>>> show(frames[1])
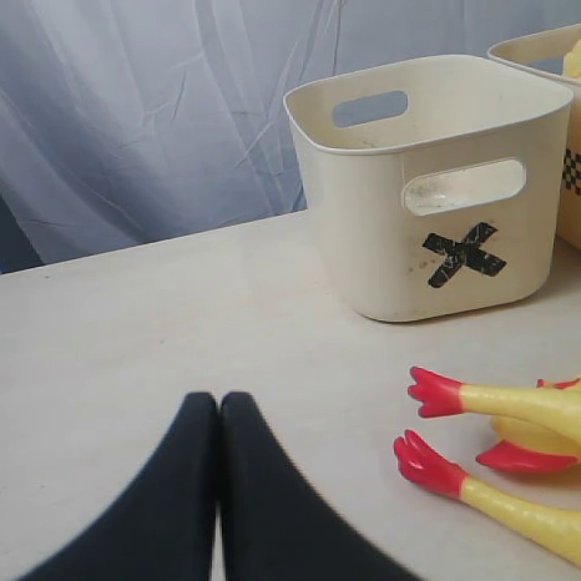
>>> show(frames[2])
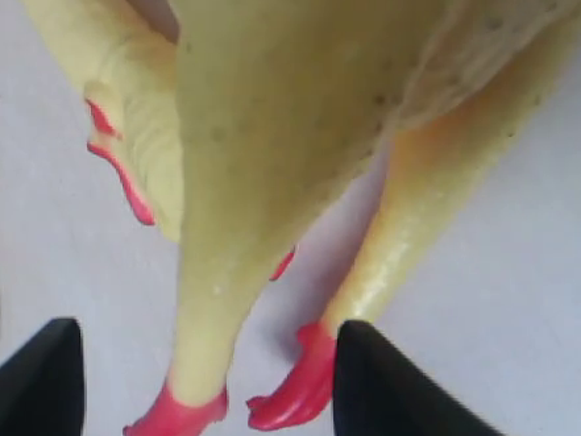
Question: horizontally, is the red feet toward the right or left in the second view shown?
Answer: left

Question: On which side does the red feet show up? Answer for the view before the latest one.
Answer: right

